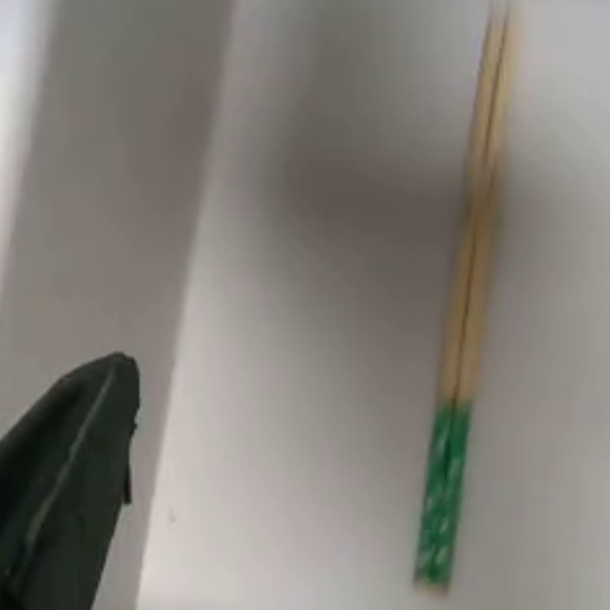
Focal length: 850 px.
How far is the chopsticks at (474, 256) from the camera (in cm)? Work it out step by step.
Actual size ≈ 23.6 cm
Endpoints: (430, 587), (508, 3)
Apparent size = sqrt((508 - 430)^2 + (587 - 3)^2) = 589 px
Depth = focal length * actual size / apparent size = 850 * 23.6 / 589 = 34.1 cm
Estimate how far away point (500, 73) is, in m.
0.34
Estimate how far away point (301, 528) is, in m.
0.33
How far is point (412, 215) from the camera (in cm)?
33.5
